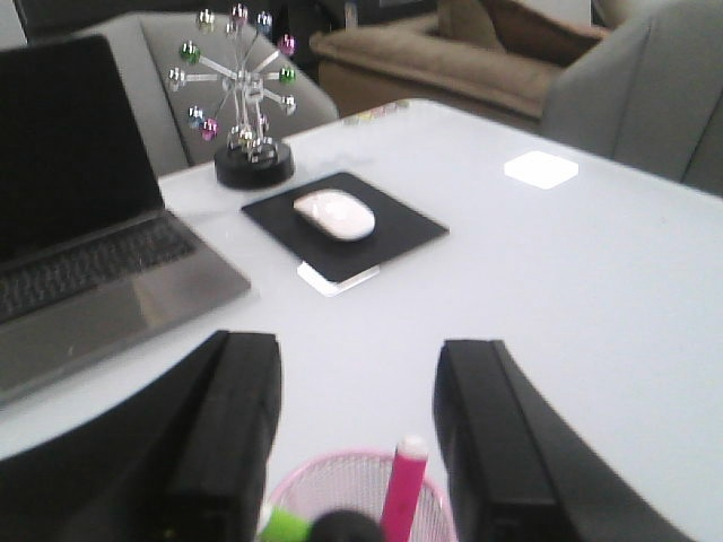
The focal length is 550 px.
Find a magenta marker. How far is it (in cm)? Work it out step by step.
Location: (410, 457)
Opposite edges: (389, 486), (420, 492)
Size in the image = √((420 − 389)² + (492 − 486)²) = 32 px
True size ≈ 1.5 cm
Distance from the camera = focal length × true size ÷ size in the image = 550 × 1.5 ÷ 32 = 25.8 cm
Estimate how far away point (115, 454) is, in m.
0.072
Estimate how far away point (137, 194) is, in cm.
64.6
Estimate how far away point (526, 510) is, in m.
0.072
